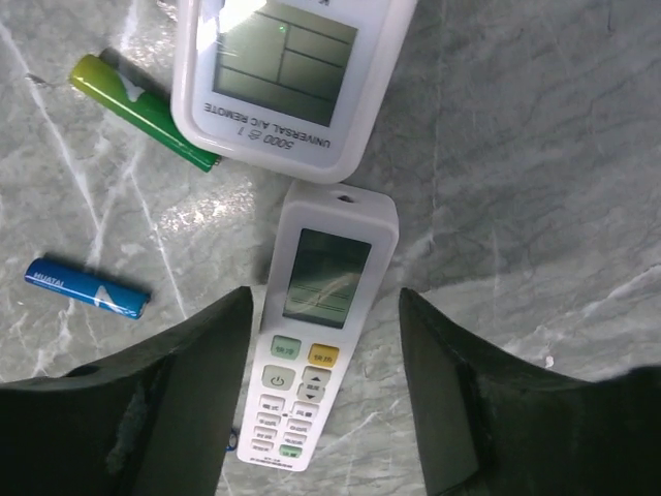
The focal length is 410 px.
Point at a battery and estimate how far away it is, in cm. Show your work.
Location: (44, 273)
Edges: (29, 267), (142, 307)
Apparent size = sqrt((142 - 29)^2 + (307 - 267)^2) = 120 px
True size: about 4.3 cm
Depth = focal length * true size / apparent size = 410 * 4.3 / 120 = 14.7 cm
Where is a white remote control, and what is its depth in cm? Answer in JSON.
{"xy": [338, 231], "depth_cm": 11.9}
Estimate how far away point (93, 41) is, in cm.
11.2
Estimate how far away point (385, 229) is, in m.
0.118
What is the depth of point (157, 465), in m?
0.073
